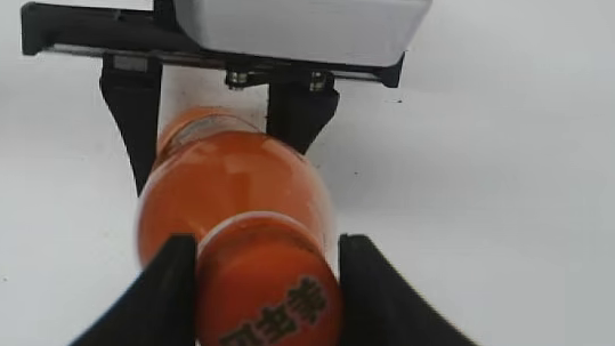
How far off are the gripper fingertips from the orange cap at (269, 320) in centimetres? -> 1.9
